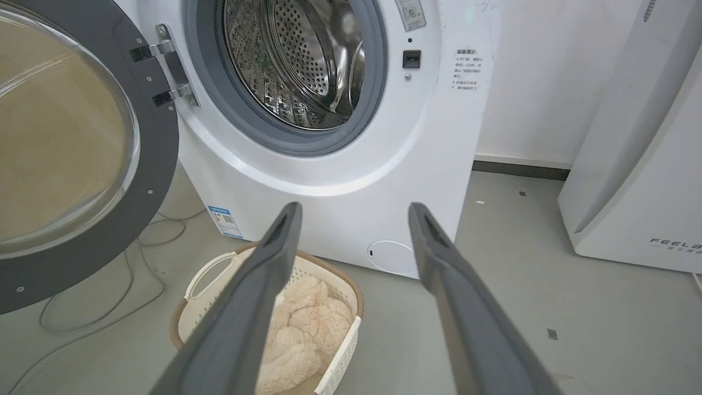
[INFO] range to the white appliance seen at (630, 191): 488 mm.
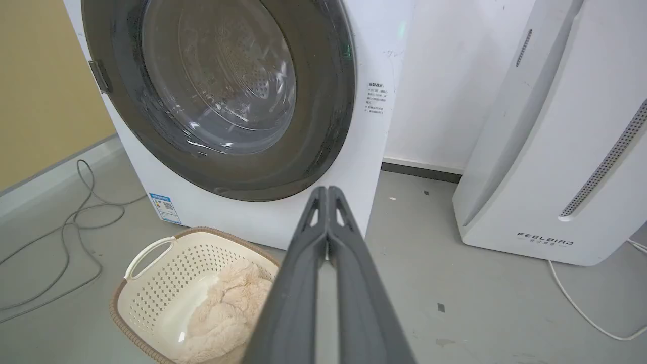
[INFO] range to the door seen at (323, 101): 363 mm.
